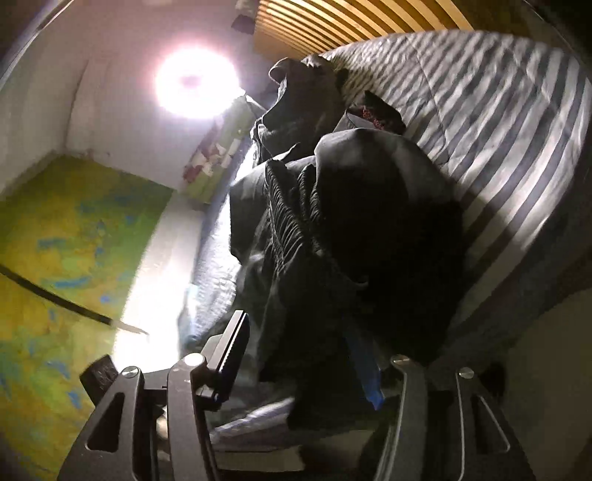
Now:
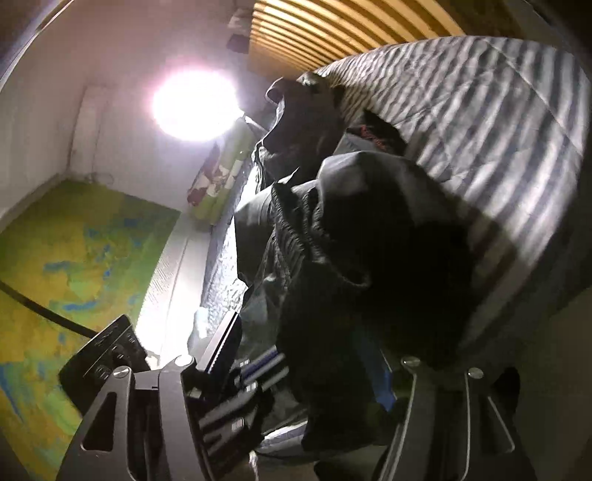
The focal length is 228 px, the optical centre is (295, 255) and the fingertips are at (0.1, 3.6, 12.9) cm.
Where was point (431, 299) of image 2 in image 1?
[423, 276]
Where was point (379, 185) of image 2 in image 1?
[376, 161]
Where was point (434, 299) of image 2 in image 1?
[426, 277]
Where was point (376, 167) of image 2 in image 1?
[374, 143]
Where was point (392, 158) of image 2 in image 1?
[391, 136]
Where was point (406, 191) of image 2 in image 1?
[403, 167]
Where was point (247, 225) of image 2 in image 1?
[242, 198]
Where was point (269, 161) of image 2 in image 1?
[268, 138]
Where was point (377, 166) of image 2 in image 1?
[375, 143]
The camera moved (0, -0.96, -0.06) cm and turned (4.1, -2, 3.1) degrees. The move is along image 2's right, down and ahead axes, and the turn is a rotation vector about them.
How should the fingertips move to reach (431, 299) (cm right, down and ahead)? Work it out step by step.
Match in image 1: (423, 276)
Lens distortion: too large to triangulate
Depth by eye ≈ 11.6 cm
Right of the camera ≈ 8.1 cm
Down from the camera ≈ 2.6 cm
From the fingertips = (right, down, depth) - fingertips = (8.1, 2.6, 11.6) - (0.1, 3.6, 12.9) = (8.0, -1.0, -1.3) cm
Between the fingers? no
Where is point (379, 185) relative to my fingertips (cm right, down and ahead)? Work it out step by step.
Match in image 1: (376, 161)
Lens distortion: too large to triangulate
Depth by eye ≈ 11.7 cm
Right of the camera ≈ 4.7 cm
Down from the camera ≈ -3.9 cm
From the fingertips = (right, down, depth) - fingertips = (4.7, -3.9, 11.7) - (0.1, 3.6, 12.9) = (4.6, -7.5, -1.2) cm
Between the fingers? no
